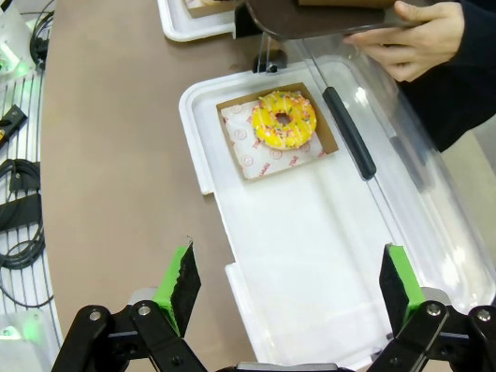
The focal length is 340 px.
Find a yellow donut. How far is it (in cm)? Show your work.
Pixel: (278, 134)
Opposite edges: (252, 120), (315, 120)
Size in the image = 315 - 252 = 63 px
Physical size ≈ 9.3 cm
Distance from the camera = focal length × physical size / size in the image = 340 × 9.3 / 63 = 50.2 cm
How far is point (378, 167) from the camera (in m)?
0.295
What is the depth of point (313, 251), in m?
0.438
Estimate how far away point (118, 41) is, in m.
0.574
